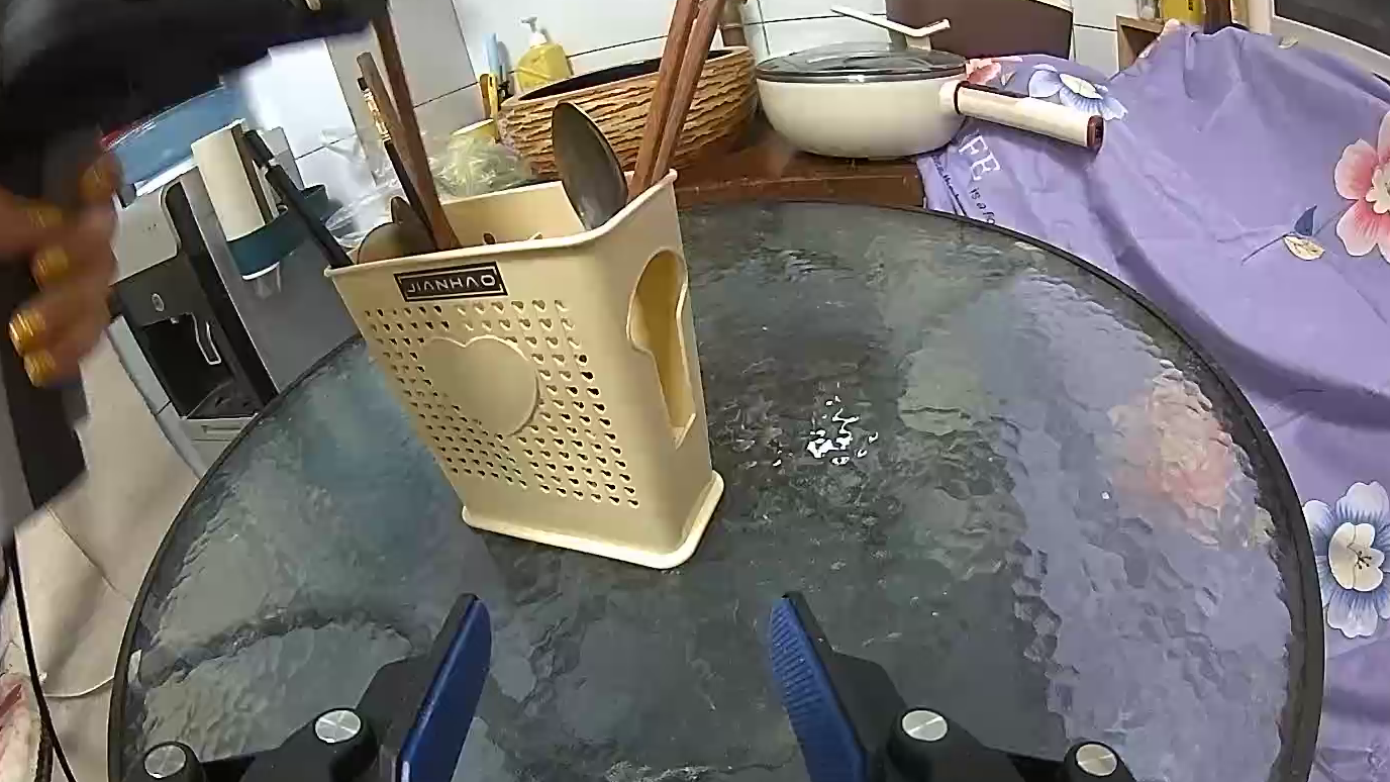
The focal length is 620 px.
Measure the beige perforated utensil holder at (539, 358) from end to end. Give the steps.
True size ~ 16.6 cm
Endpoints: (497, 193), (551, 543)
Size in pixels = sqrt((551 - 497)**2 + (543 - 193)**2) = 354 px
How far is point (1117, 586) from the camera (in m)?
0.196
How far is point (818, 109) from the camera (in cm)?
62.4
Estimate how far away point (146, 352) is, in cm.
87.8
